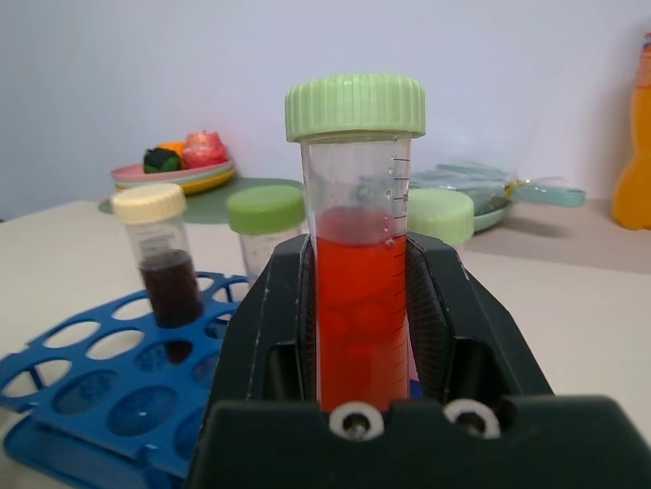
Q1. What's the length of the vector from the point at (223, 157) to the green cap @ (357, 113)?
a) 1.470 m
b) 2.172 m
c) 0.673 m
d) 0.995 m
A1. c) 0.673 m

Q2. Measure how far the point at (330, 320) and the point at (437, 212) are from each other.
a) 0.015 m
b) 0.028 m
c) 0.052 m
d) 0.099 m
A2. c) 0.052 m

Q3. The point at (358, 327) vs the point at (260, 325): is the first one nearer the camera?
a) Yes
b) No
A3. b) No

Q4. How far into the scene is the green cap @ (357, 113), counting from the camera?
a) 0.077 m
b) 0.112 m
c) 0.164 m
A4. a) 0.077 m

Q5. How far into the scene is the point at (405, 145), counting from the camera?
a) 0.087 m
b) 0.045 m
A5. a) 0.087 m

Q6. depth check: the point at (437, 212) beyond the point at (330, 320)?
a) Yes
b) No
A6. a) Yes

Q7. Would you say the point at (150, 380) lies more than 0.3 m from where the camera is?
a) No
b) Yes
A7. a) No

